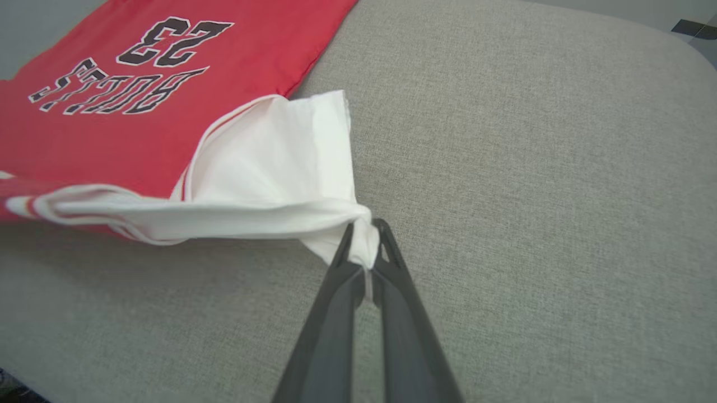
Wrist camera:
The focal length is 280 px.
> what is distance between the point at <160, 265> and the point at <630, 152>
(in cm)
33.8 cm
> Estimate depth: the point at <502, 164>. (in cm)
19.0 cm
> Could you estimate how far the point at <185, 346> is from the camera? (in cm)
15.5 cm
